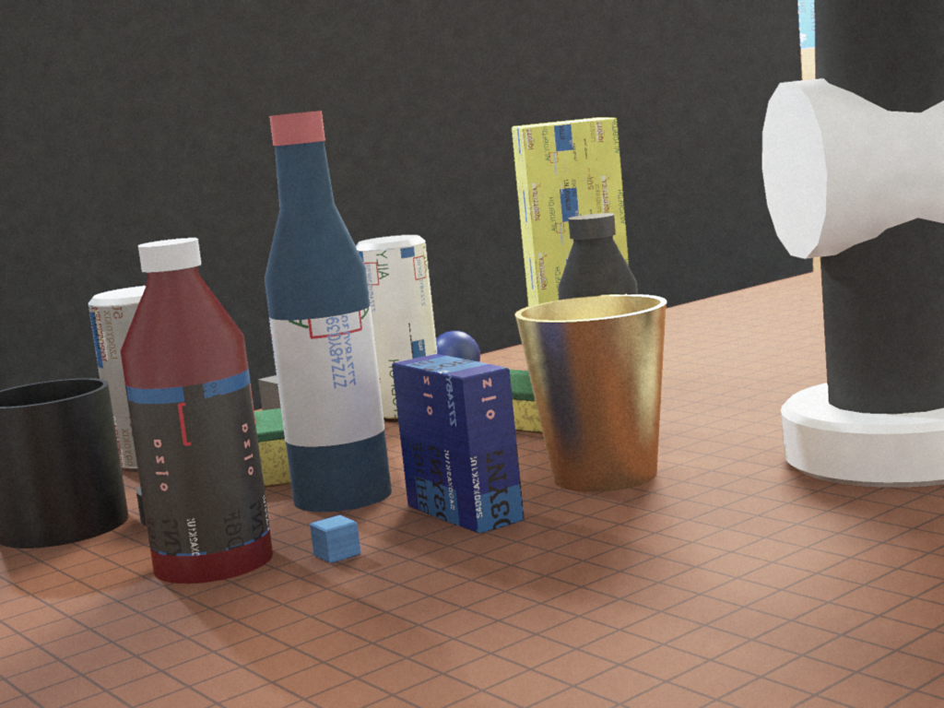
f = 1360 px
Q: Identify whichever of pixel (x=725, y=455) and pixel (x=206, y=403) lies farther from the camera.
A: Pixel (x=725, y=455)
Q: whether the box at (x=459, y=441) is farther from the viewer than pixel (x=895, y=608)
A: Yes
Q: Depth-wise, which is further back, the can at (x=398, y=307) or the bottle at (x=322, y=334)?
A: The can
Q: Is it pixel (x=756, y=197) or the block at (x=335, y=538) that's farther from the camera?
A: Pixel (x=756, y=197)
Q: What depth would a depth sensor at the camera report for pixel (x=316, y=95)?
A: About 148.8 cm
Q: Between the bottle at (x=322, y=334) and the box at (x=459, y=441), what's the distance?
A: About 11.1 cm
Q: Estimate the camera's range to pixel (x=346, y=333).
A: About 78.2 cm
